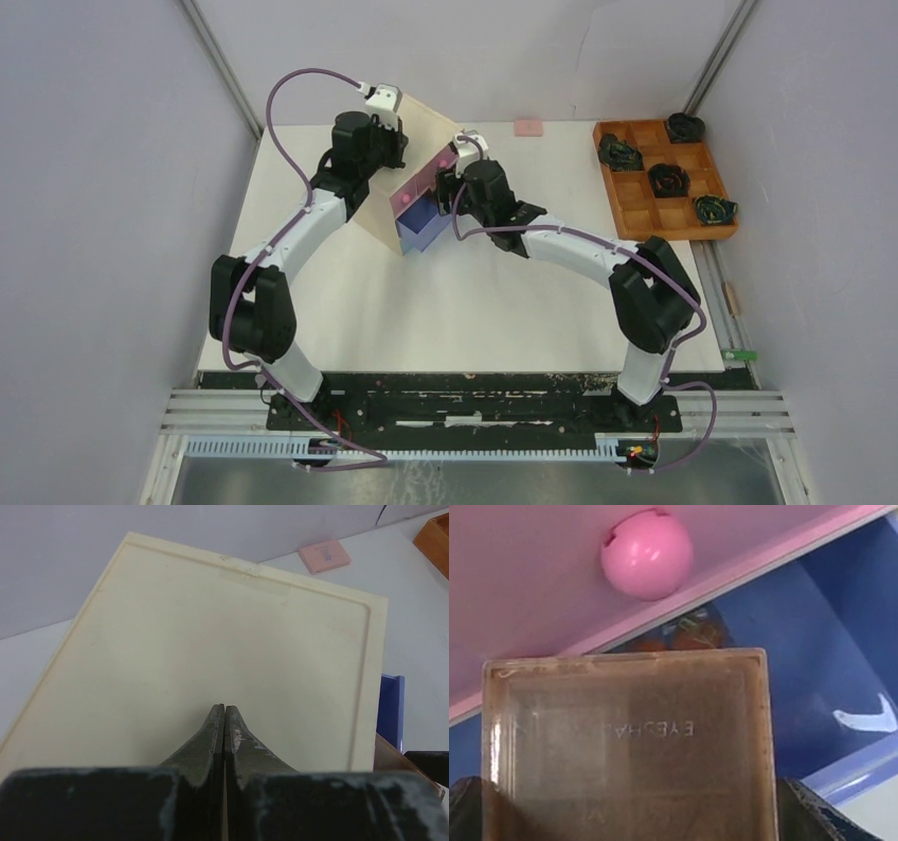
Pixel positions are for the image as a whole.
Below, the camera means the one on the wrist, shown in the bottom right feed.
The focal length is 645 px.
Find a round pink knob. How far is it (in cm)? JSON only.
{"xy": [649, 556], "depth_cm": 13.2}
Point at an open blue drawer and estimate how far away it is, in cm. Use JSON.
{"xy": [889, 671], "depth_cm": 22.5}
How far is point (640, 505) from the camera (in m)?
0.132
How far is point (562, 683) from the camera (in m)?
0.147
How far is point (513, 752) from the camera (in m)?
0.144
